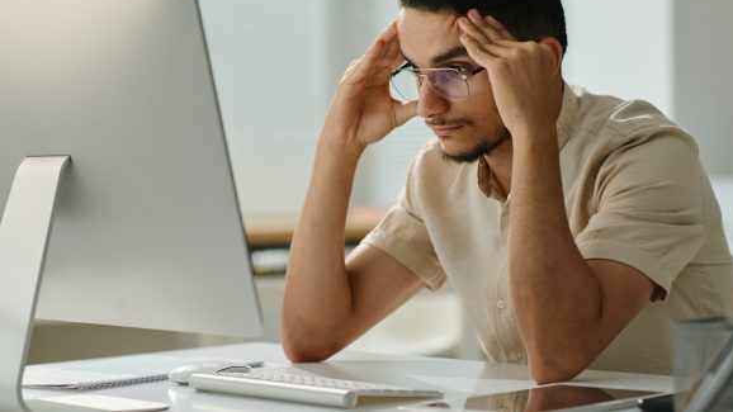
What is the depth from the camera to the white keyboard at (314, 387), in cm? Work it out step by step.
Edges: (193, 373), (416, 400)
Real size across the view: about 19.2 cm
Apparent size = sqrt((416 - 193)^2 + (400 - 373)^2) = 225 px
Focal length: about 1950 px
Distance = focal length * real size / apparent size = 1950 * 19.2 / 225 = 166.4 cm
